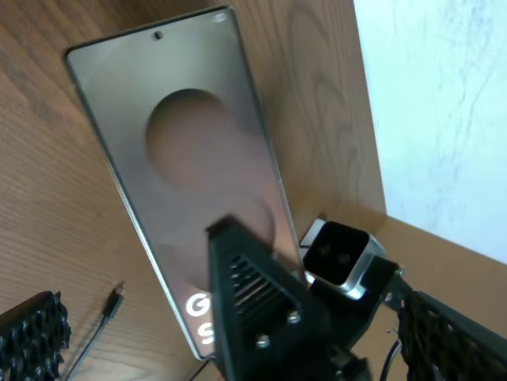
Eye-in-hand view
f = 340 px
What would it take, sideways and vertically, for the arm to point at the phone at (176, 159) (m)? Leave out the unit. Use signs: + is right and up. -0.024, 0.018
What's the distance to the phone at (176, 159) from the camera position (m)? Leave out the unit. 0.152
